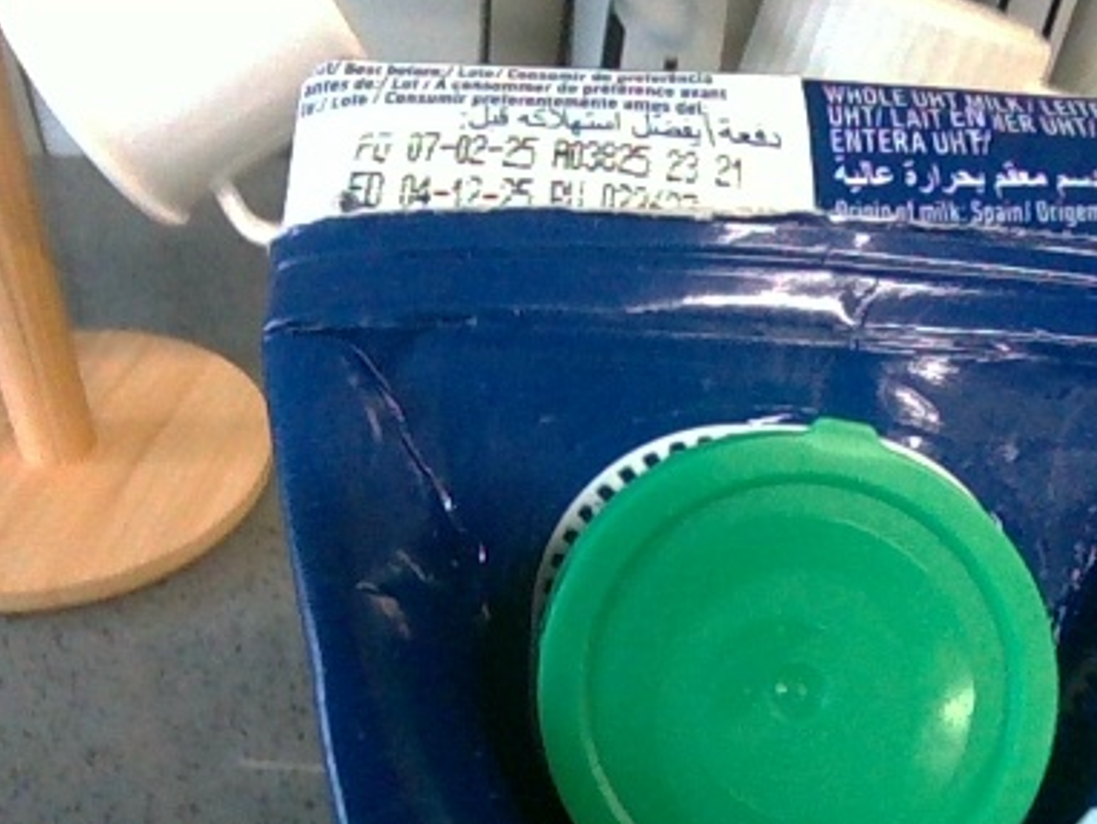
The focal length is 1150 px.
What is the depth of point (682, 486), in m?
0.065
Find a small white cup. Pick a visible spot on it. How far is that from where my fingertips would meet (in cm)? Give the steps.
Where the fingertips would meet: at (691, 758), depth ≈ 10.2 cm
Small white cup: at (837, 18), depth ≈ 28.7 cm
Ahead = object depth − fingertip depth = 28.7 − 10.2 = 18.5 cm
Right of the fingertips ≈ 5.3 cm
Down from the fingertips ≈ -14.7 cm
Total distance = √(ahead² + right² + down²) = √(18.5² + 5.3² + (-14.7)²) = 24.2 cm
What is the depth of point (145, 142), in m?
0.268
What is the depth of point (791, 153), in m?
0.080
